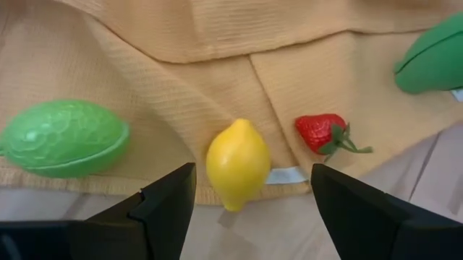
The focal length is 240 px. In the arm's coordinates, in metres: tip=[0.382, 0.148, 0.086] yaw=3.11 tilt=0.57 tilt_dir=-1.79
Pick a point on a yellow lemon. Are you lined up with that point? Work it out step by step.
Yellow lemon: at (239, 162)
Spot straight below the gripper: (241, 176)
Gap right in the image ≈ -0.002 m
Gap up in the image ≈ 0.008 m
Image right, in the arm's axes = (cos(yaw), sin(yaw)) = (cos(3.11), sin(3.11)) = (-1.000, 0.032)
Image up, in the arm's axes = (-sin(yaw), cos(yaw)) = (-0.032, -1.000)
Move = gap right * image right + gap up * image up = -0.002 * (-1.000, 0.032) + 0.008 * (-0.032, -1.000) = (0.002, -0.008) m
New position = tip + move = (0.382, 0.148) + (0.002, -0.008) = (0.384, 0.140) m
Distance to move = sqrt(0.002^2 + (-0.008)^2) = 0.008 m
Lined up (within 0.02 m)? 0.008 < 0.02, so yes
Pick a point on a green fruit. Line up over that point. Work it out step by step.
Green fruit: at (65, 138)
Spot straight below the gripper: (241, 176)
Gap right in the image ≈ -0.102 m
Gap up in the image ≈ 0.020 m
Image right, in the arm's axes = (cos(yaw), sin(yaw)) = (cos(3.11), sin(3.11)) = (-1.000, 0.032)
Image up, in the arm's axes = (-sin(yaw), cos(yaw)) = (-0.032, -1.000)
Move = gap right * image right + gap up * image up = -0.102 * (-1.000, 0.032) + 0.020 * (-0.032, -1.000) = (0.101, -0.023) m
New position = tip + move = (0.382, 0.148) + (0.101, -0.023) = (0.483, 0.125) m
Distance to move = sqrt(0.101^2 + (-0.023)^2) = 0.104 m
Lined up before the move (within 0.02 m)? 0.104 >= 0.02, so no
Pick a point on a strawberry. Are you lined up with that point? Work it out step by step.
Strawberry: at (323, 129)
Spot straight below the gripper: (241, 176)
Gap right in the image ≈ 0.059 m
Gap up in the image ≈ 0.033 m
Image right, in the arm's axes = (cos(yaw), sin(yaw)) = (cos(3.11), sin(3.11)) = (-1.000, 0.032)
Image up, in the arm's axes = (-sin(yaw), cos(yaw)) = (-0.032, -1.000)
Move = gap right * image right + gap up * image up = 0.059 * (-1.000, 0.032) + 0.033 * (-0.032, -1.000) = (-0.060, -0.031) m
New position = tip + move = (0.382, 0.148) + (-0.060, -0.031) = (0.322, 0.117) m
Distance to move = sqrt((-0.060)^2 + (-0.031)^2) = 0.068 m
Lined up (within 0.02 m)? 0.068 >= 0.02, so no
